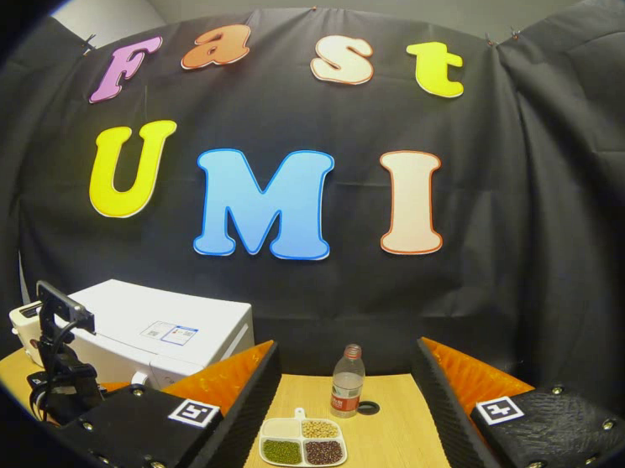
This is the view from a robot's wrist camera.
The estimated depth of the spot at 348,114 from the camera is 0.633 metres.
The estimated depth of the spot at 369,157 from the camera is 0.639 metres.
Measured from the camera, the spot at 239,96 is 0.618 metres away.
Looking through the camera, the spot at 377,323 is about 0.632 metres away.
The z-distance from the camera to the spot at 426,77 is 0.630 metres.
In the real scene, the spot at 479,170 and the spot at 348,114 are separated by 0.403 metres, point to point.
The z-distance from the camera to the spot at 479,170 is 0.623 metres.
